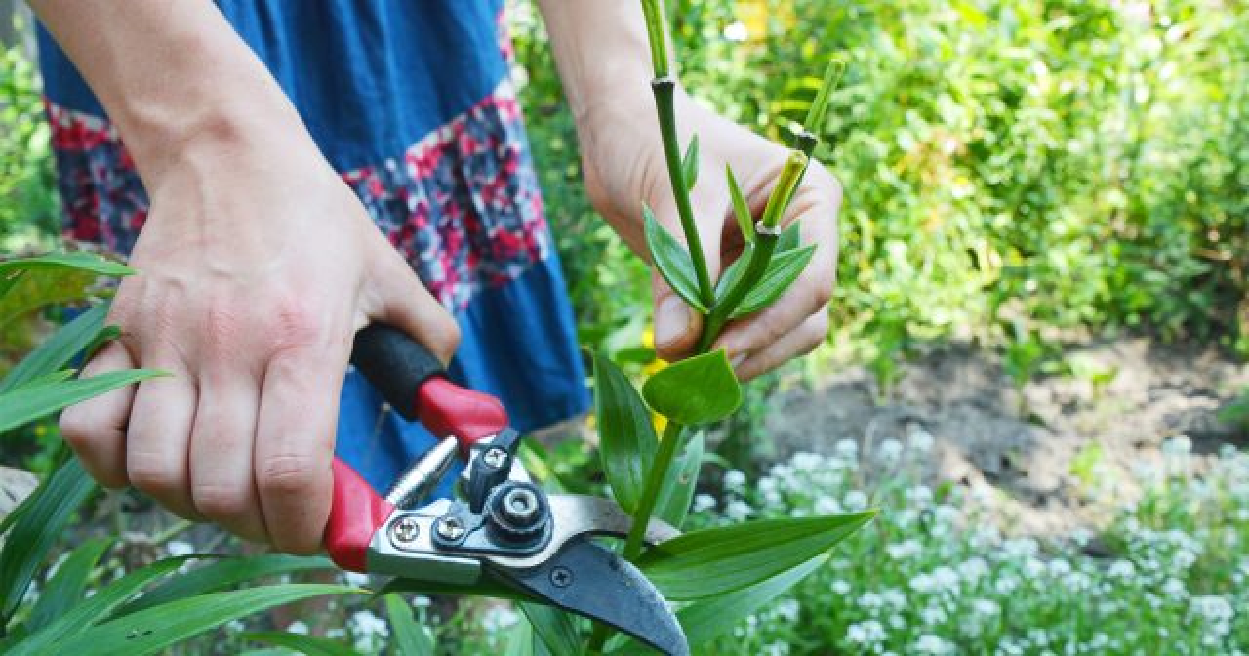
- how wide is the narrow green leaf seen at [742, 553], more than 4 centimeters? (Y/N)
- N.
